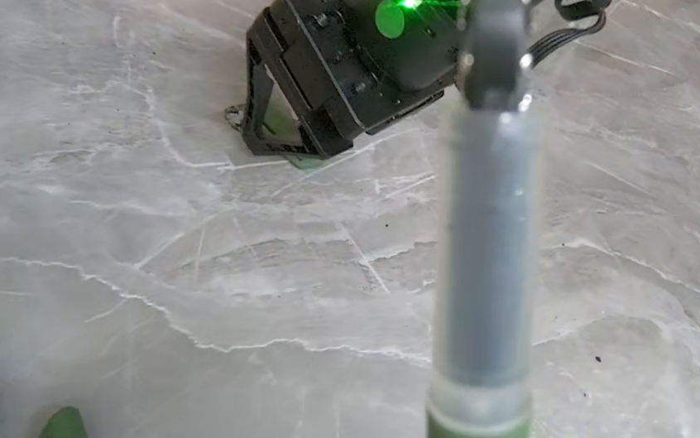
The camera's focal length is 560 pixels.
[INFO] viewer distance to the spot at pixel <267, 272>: 12.3 in.
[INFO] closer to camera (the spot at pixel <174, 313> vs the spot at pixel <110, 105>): The spot at pixel <174, 313>.
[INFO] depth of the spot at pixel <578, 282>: 13.7 in.
